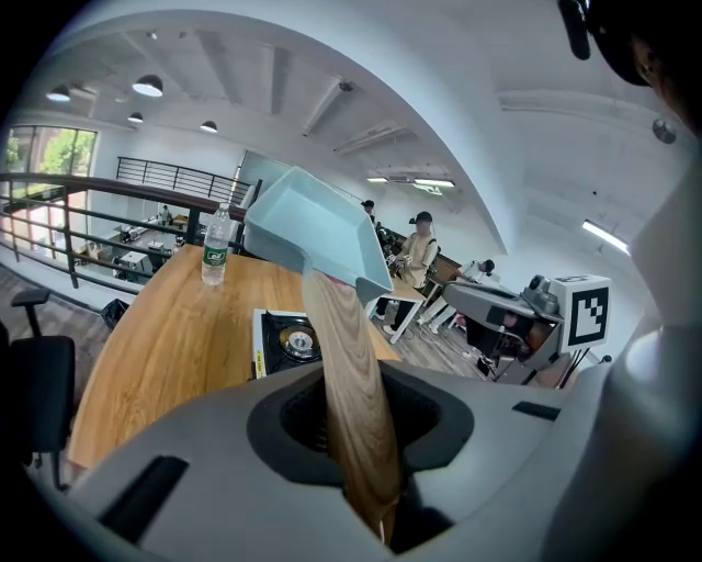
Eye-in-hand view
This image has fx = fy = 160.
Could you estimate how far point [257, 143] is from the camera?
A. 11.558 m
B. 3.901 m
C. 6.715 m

B

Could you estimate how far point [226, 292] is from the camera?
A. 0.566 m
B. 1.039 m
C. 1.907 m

A

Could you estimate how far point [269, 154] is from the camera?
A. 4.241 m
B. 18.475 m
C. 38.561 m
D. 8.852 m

A

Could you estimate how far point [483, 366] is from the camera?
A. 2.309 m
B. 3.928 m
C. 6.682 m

A

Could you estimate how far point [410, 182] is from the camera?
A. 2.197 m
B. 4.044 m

B

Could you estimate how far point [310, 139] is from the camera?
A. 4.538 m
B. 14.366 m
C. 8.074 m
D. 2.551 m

A

